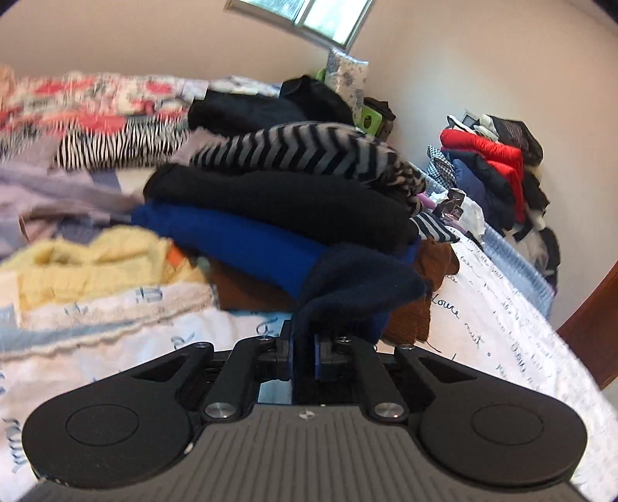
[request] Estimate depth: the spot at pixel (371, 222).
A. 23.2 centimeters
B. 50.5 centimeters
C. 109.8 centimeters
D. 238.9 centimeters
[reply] A
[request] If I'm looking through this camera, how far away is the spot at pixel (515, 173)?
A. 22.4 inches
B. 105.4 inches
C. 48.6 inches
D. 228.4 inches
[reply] C
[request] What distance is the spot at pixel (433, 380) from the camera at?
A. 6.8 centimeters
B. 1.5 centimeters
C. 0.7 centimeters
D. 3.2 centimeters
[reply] A
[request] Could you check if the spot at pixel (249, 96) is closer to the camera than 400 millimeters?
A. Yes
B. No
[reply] B
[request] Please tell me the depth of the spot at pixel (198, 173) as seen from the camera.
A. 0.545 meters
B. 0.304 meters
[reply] B
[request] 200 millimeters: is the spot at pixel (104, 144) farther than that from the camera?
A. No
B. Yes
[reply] B
